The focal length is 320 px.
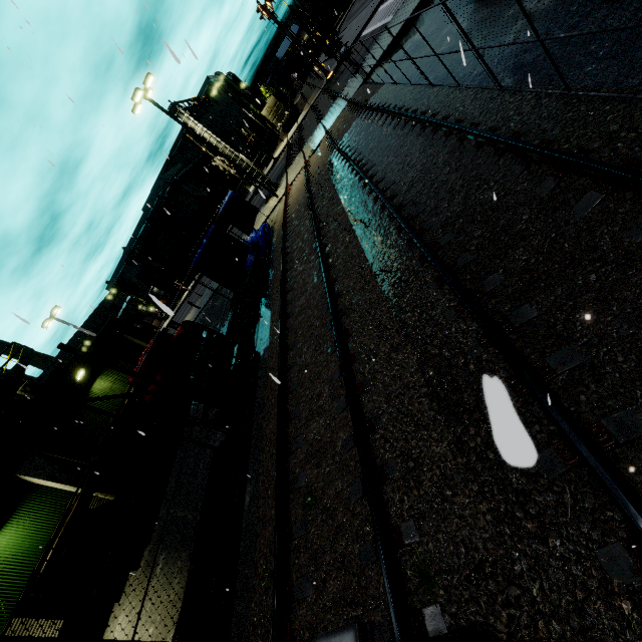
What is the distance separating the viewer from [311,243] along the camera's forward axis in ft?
38.7

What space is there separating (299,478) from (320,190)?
12462mm

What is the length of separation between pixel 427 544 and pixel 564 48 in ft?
29.4

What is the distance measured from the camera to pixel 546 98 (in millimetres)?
5512

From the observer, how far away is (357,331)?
21.4 feet

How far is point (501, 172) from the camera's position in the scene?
539cm

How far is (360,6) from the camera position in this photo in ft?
176

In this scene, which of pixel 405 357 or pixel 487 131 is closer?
pixel 405 357

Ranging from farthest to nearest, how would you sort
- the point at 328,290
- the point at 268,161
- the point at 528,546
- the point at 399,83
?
1. the point at 268,161
2. the point at 399,83
3. the point at 328,290
4. the point at 528,546

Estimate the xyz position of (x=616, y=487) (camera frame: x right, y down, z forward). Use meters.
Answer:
(2.18, 1.23, 2.37)

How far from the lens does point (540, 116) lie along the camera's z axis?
17.4 ft

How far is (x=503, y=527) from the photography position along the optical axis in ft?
10.1

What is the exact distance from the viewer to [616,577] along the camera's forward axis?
232cm

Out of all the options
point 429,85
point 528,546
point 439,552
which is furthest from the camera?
point 429,85

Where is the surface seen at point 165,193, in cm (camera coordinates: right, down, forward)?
(-2153, -1766, 4431)

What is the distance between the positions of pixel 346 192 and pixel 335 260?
12.7ft

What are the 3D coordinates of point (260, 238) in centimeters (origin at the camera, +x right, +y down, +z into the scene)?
(-410, -560, 2170)

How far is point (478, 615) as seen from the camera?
9.39 ft

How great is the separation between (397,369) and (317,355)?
257cm

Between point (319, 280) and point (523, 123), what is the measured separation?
5.68 m

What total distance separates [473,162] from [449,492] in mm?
5769

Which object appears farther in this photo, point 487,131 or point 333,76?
point 333,76

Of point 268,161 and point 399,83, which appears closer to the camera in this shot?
point 399,83
